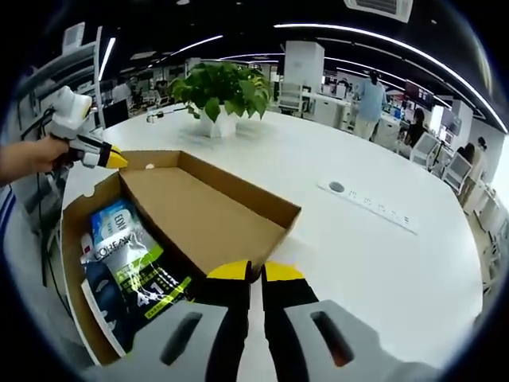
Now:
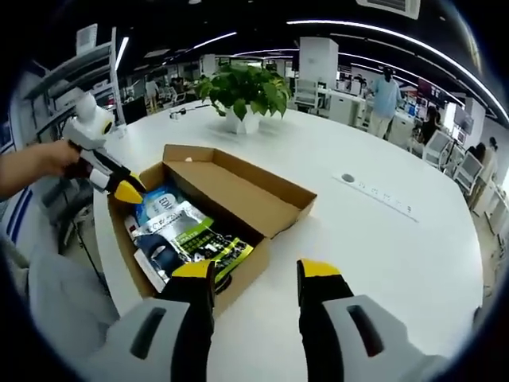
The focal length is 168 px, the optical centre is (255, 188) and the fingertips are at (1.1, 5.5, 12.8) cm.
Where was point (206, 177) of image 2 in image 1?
[162, 189]
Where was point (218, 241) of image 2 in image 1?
[165, 279]
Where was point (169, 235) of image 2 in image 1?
[114, 265]
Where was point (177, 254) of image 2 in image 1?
[119, 292]
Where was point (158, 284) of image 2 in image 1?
[103, 326]
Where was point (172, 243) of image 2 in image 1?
[115, 276]
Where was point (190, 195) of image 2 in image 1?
[142, 214]
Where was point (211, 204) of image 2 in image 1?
[158, 230]
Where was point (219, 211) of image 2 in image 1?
[165, 240]
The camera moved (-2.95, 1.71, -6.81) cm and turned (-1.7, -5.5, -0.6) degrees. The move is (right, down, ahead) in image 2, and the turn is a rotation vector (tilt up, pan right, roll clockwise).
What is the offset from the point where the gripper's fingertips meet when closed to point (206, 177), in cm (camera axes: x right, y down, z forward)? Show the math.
Match in image 1: (162, 189)
Lens distortion: too large to triangulate
Depth by eye: about 32.6 cm
Right of the camera: about -9.8 cm
Down from the camera: about -2.3 cm
Offset = (right, down, depth) - fingertips = (-9.8, -2.3, 32.6) - (1.1, 5.5, 12.8) = (-10.9, -7.8, 19.8) cm
Between the fingers? no
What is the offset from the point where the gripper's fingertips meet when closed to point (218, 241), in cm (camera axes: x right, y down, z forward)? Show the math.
Match in image 1: (165, 279)
Lens distortion: too large to triangulate
Depth by eye: about 21.6 cm
Right of the camera: about -5.0 cm
Down from the camera: about 7.2 cm
Offset = (right, down, depth) - fingertips = (-5.0, 7.2, 21.6) - (1.1, 5.5, 12.8) = (-6.1, 1.7, 8.8) cm
Between the fingers? no
